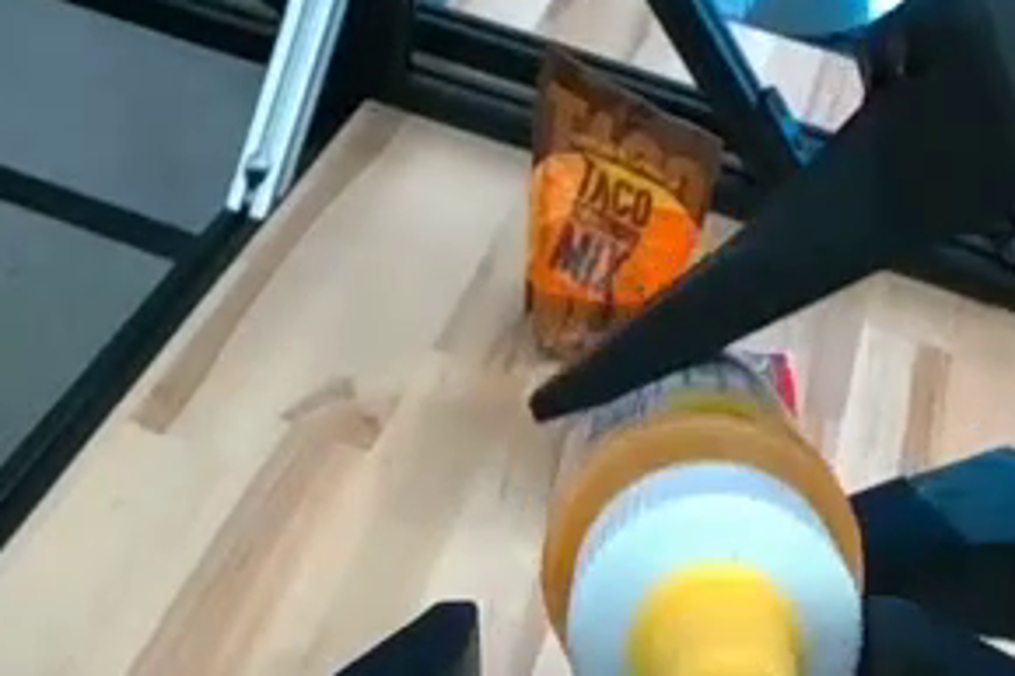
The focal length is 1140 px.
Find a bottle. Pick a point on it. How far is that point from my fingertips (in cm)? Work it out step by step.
Where the fingertips would meet: pixel (693, 664), depth ~ 10.9 cm
Bottle: pixel (701, 548), depth ~ 10.3 cm
Ahead = object depth - fingertip depth = 10.3 - 10.9 = -0.6 cm
Right of the fingertips ~ 0.0 cm
Down from the fingertips ~ -1.1 cm
Total distance = sqrt(ahead**2 + right**2 + down**2) = sqrt((-0.6)**2 + 0.0**2 + (-1.1)**2) = 1.3 cm
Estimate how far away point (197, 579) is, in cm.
39.8
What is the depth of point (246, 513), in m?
0.42
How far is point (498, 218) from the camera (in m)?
0.55
